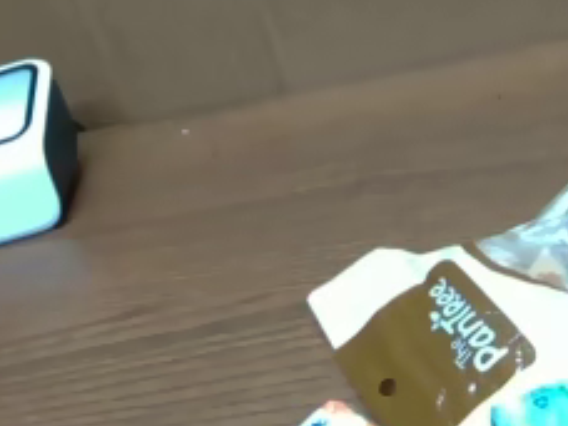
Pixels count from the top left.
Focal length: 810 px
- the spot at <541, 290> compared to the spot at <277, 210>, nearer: spot at <541, 290>
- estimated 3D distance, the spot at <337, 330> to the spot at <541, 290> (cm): 9.4
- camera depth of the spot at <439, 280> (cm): 35.4
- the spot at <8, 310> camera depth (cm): 49.5
